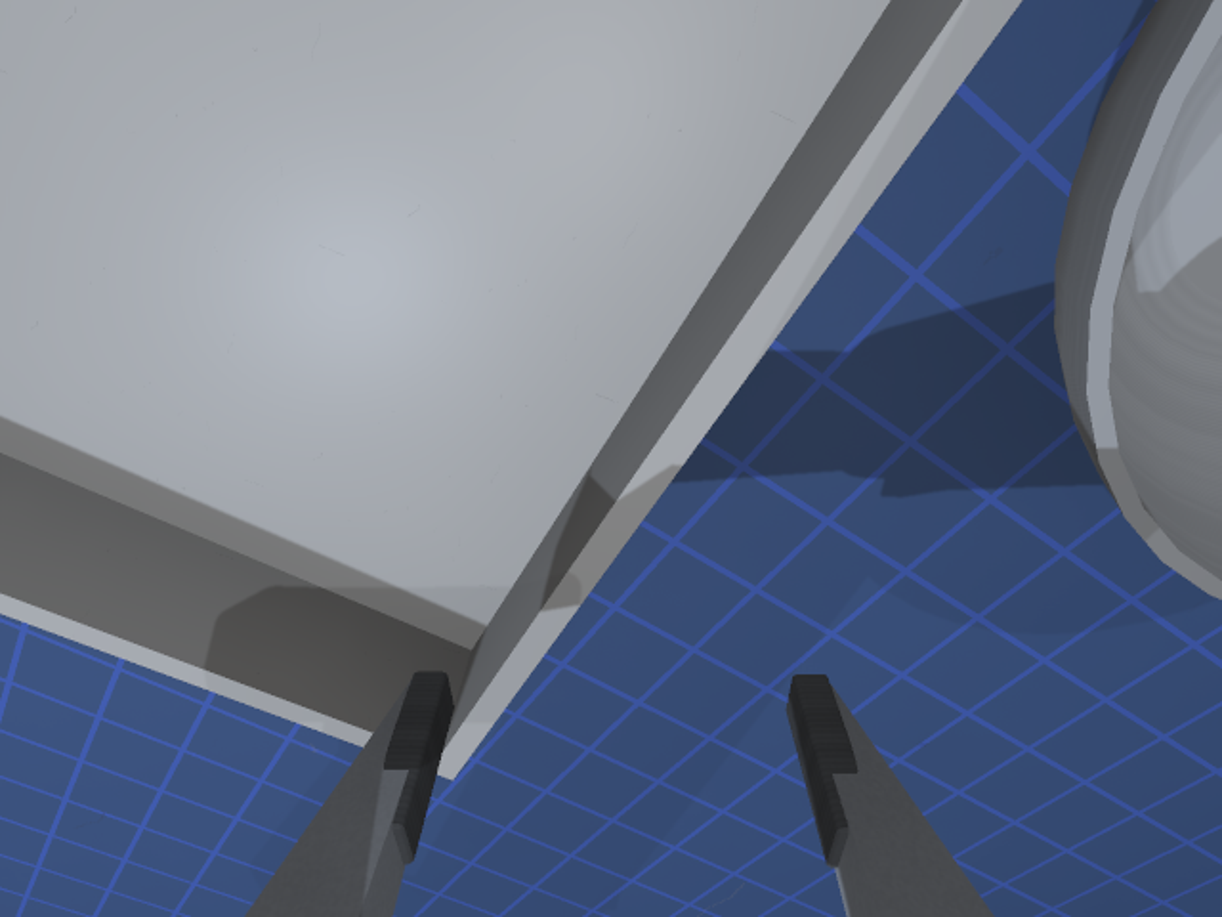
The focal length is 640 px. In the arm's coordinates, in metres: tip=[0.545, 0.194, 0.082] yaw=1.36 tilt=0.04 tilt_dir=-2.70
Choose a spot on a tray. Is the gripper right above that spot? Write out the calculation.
Tray: pixel (403, 308)
Going straight down, the gripper lands at: (624, 507)
Offset right in the picture: about -0.051 m
Offset up in the picture: about 0.057 m
Picture right, in the arm's axes = (cos(yaw), sin(yaw)) = (cos(1.36), sin(1.36)) = (0.209, 0.978)
Picture up, in the arm's axes = (-sin(yaw), cos(yaw)) = (-0.978, 0.209)
Move = offset right * picture right + offset up * picture up = -0.051 * (0.209, 0.978) + 0.057 * (-0.978, 0.209) = (-0.066, -0.038) m
New position = tip + move = (0.545, 0.194) + (-0.066, -0.038) = (0.479, 0.156) m
Length of the move = sqrt((-0.066)^2 + (-0.038)^2) = 0.076 m
Lined up (within 0.02 m)? 0.076 >= 0.02, so no
